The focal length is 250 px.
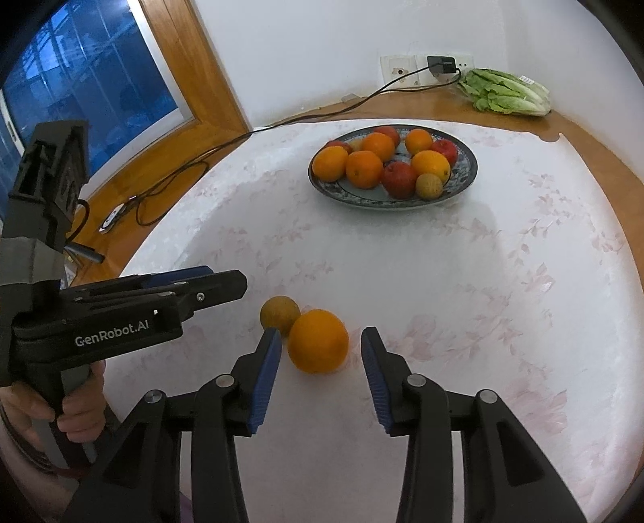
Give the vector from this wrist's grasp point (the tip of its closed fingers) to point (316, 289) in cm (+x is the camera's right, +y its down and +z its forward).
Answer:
(-0.5, -2.3, 4.7)

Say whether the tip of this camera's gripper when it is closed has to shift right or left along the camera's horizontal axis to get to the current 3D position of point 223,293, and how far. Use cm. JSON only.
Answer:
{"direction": "left", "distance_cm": 6.0}

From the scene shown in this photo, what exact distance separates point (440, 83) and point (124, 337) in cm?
70.6

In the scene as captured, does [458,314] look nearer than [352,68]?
Yes

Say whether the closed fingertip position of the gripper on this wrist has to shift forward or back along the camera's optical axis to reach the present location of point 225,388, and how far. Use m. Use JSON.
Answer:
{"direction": "back", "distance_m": 0.058}

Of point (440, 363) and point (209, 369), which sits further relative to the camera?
point (209, 369)

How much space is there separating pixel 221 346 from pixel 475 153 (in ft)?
1.078

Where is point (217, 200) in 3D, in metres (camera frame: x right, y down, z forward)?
(-0.139, -0.093, 0.300)

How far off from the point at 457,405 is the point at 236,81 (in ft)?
1.947

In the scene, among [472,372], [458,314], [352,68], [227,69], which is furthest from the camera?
[352,68]

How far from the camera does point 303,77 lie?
412 millimetres

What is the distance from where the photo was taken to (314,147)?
32.4 cm

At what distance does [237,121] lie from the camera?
449 millimetres

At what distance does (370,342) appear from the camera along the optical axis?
0.103 meters

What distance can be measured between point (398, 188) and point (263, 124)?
44.1cm

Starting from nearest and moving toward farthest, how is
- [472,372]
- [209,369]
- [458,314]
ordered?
[472,372], [458,314], [209,369]

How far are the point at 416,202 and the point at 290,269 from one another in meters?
0.115

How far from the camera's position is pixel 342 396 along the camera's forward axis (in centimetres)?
12.8

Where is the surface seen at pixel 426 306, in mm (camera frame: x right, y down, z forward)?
(66, 23, 146)

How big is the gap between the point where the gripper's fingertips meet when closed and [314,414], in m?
0.046

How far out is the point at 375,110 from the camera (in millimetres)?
388

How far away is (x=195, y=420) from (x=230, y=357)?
0.108 meters

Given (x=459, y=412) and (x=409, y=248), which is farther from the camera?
(x=409, y=248)

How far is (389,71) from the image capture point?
0.411 m

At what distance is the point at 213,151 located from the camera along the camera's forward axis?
472mm

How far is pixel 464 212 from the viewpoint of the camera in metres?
0.182

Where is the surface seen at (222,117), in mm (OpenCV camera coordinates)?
(-216, -334, 434)
